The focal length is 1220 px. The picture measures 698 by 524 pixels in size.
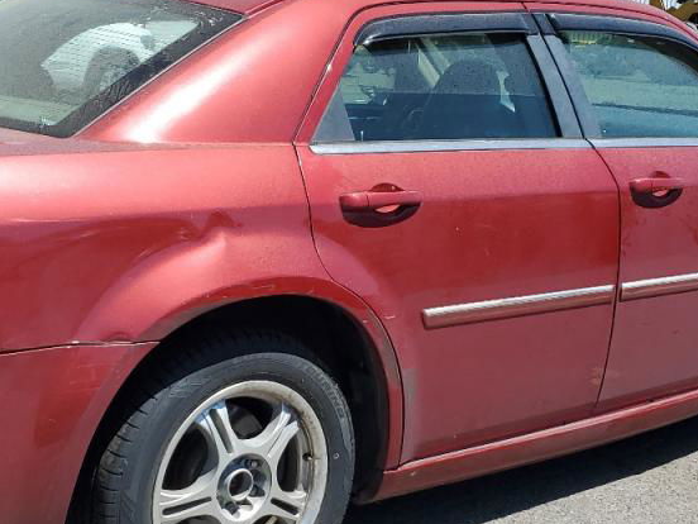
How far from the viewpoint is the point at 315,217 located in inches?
112

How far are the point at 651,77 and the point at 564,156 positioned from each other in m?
0.72

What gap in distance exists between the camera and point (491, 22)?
3488 mm

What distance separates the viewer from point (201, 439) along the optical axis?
9.07ft

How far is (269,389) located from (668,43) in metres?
2.04

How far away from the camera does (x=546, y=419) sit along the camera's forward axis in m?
3.47

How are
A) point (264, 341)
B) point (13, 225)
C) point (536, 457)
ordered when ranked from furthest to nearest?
point (536, 457) → point (264, 341) → point (13, 225)

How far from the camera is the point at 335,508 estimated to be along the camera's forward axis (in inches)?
117

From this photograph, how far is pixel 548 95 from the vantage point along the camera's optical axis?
3539mm

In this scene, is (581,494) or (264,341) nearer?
(264,341)

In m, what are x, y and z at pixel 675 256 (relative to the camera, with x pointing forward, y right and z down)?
(3.70, 0.98, -0.02)

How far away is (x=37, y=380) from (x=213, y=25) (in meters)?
1.05

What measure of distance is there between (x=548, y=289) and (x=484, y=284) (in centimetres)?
24

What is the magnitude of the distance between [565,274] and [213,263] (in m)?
1.15

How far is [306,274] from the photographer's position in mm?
2787

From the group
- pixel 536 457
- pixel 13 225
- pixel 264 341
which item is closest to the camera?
pixel 13 225

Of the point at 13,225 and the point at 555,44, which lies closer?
the point at 13,225

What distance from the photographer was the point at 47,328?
2.42 metres

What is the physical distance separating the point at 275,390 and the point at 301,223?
0.39 metres

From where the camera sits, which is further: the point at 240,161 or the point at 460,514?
the point at 460,514

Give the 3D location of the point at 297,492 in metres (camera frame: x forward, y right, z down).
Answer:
(2.93, -0.12, 0.56)

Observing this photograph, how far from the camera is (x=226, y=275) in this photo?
2644mm

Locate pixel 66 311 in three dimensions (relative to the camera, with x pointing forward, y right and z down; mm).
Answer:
(2441, -567, 100)
